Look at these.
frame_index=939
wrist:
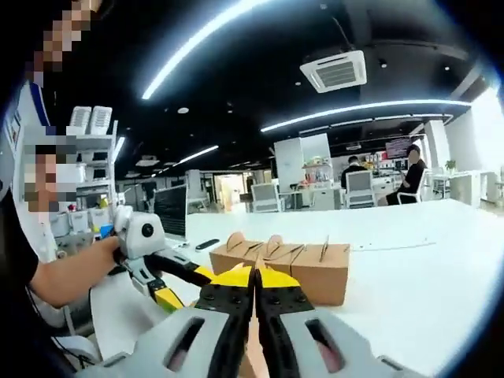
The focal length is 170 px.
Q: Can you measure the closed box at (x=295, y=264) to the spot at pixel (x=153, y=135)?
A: Just about 441 centimeters.
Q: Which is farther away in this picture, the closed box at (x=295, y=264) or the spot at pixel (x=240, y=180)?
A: The spot at pixel (x=240, y=180) is the farther one.
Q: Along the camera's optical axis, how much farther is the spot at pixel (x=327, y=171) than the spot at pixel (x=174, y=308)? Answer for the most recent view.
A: Roughly 343 centimeters farther from the camera.
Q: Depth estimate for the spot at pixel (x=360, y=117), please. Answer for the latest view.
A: About 362 centimeters.
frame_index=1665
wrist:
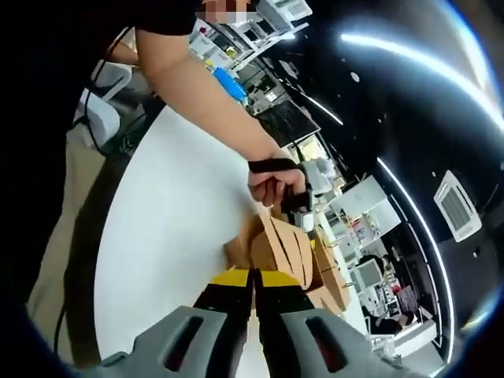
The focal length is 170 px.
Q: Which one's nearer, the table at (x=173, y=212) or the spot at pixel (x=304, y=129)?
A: It looks like the table at (x=173, y=212) is nearer.
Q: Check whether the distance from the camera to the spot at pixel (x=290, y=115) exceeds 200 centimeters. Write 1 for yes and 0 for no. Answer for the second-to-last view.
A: 1
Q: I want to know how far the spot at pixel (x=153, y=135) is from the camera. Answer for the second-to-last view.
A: About 348 centimeters from the camera.
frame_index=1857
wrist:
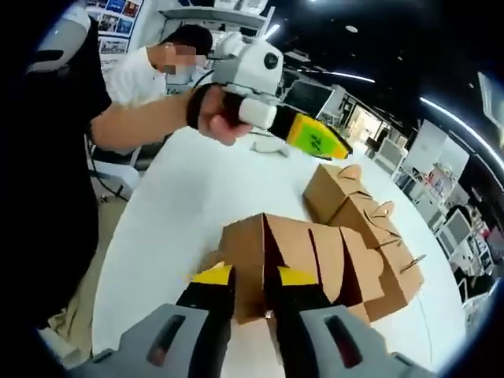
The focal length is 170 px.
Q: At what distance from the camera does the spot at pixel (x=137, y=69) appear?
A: It's roughly 40 centimeters from the lens.
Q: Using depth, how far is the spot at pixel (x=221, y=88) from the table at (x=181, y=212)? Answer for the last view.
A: Estimated: 18 centimeters.
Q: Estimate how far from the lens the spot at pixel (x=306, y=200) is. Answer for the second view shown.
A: 27 centimeters from the camera.
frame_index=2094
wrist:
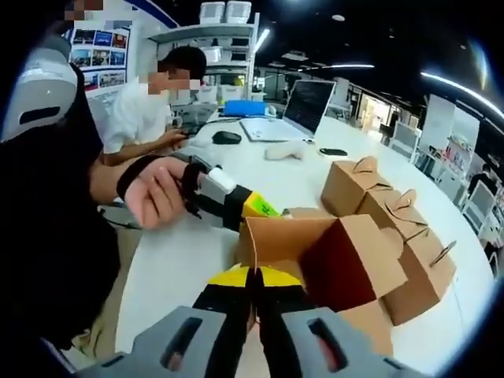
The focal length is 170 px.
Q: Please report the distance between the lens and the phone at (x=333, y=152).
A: That's 52 centimeters.
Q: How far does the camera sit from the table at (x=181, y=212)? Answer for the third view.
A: Somewhere near 22 centimeters.
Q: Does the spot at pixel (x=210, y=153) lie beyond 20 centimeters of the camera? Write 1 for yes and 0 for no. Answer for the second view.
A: 1
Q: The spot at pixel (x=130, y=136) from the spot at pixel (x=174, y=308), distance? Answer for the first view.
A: It comes to 442 centimeters.
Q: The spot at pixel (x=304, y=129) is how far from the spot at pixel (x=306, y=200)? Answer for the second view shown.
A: They're about 51 centimeters apart.
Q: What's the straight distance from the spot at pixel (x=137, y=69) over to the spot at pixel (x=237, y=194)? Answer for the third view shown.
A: My estimate is 67 centimeters.
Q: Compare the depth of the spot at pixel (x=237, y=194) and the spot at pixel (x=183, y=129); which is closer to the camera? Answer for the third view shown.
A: Pretty sure it's the spot at pixel (x=237, y=194).
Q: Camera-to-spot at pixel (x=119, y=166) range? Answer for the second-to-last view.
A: Looks like 35 centimeters.
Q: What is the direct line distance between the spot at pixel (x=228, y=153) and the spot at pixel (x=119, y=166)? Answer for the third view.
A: 32 centimeters
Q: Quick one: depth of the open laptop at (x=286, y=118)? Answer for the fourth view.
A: I'd say 81 centimeters.
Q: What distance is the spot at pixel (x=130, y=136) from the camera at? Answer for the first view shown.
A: I'd say 311 centimeters.
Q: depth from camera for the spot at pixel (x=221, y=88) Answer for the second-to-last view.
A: Looks like 17 centimeters.
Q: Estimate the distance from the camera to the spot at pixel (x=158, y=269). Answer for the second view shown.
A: The depth is 12 centimeters.
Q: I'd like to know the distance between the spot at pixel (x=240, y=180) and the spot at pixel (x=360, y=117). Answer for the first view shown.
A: roughly 403 centimeters
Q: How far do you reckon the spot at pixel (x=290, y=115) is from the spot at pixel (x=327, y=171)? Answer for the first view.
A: Straight line: 155 centimeters.
